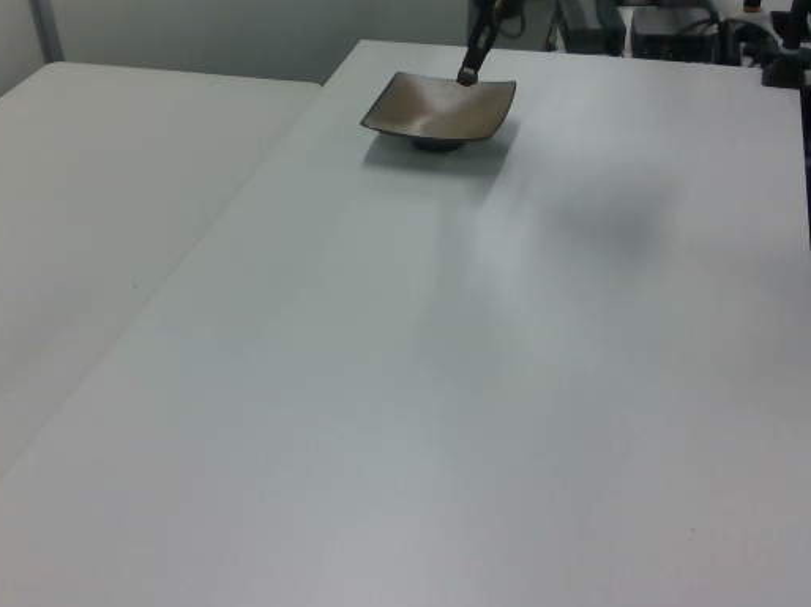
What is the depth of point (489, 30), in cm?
135.7
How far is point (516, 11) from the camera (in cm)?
134.0
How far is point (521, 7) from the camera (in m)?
1.338
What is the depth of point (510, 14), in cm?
134.0
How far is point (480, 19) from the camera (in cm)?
137.4
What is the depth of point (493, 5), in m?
1.331
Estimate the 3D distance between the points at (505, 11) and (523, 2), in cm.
2.7
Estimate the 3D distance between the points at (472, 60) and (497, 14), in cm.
8.0
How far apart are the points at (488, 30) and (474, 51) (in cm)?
3.4
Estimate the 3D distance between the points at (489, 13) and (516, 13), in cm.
3.8
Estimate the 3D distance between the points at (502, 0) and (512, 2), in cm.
1.3
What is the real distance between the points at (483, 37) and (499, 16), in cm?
3.4
